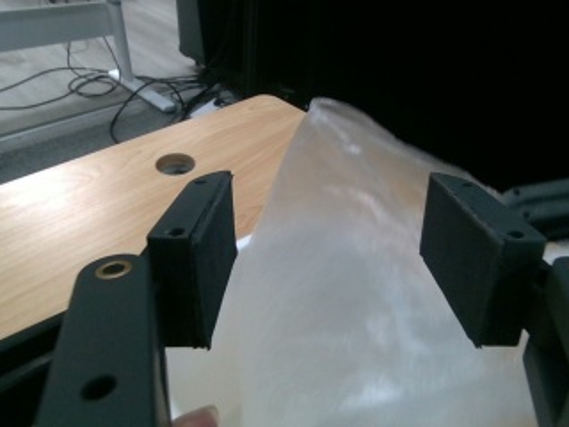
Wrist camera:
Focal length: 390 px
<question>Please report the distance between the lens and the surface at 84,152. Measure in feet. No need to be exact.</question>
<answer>5 feet.</answer>
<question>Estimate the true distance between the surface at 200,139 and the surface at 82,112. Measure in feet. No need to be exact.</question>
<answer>5 feet.</answer>
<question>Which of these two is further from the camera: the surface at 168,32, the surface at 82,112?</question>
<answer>The surface at 168,32.</answer>
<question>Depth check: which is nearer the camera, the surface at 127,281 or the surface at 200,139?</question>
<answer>The surface at 127,281.</answer>
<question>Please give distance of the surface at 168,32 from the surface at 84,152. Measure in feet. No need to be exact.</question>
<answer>5 feet.</answer>
